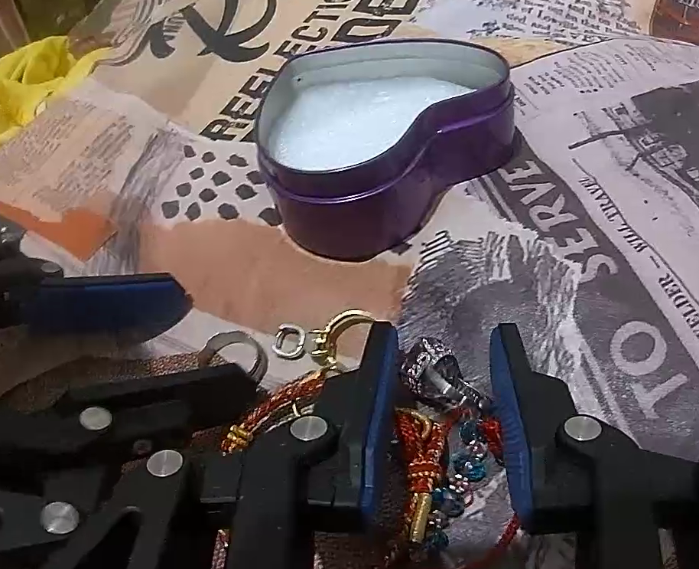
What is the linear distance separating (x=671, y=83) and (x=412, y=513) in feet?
0.72

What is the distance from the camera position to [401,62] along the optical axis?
186 mm

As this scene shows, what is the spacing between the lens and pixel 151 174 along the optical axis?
0.20m

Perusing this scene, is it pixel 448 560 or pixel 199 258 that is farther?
pixel 199 258

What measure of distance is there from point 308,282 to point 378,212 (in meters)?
0.03

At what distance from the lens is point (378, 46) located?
7.44 inches

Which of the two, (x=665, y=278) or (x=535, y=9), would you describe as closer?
(x=665, y=278)

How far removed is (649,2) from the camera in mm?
250

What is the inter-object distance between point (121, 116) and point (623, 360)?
244 mm

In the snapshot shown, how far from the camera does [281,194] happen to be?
5.88 inches

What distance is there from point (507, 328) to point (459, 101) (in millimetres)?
81

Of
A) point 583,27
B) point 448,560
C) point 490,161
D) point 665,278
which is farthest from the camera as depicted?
point 583,27

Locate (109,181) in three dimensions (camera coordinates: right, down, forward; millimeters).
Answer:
(-110, -42, 191)

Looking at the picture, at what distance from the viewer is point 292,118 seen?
7.02 inches

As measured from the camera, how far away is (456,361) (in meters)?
0.13

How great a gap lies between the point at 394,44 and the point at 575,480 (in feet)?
0.60

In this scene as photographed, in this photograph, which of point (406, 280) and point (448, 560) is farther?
point (406, 280)

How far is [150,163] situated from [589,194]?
0.623 feet

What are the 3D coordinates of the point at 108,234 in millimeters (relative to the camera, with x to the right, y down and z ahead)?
(-97, -16, 171)

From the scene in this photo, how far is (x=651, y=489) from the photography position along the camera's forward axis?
0.195 feet

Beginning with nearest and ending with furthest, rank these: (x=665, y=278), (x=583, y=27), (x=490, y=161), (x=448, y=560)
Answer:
(x=448, y=560)
(x=665, y=278)
(x=490, y=161)
(x=583, y=27)

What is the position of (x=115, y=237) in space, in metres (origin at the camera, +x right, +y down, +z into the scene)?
(-0.094, -0.015, 0.172)

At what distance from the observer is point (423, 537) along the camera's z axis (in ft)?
0.33
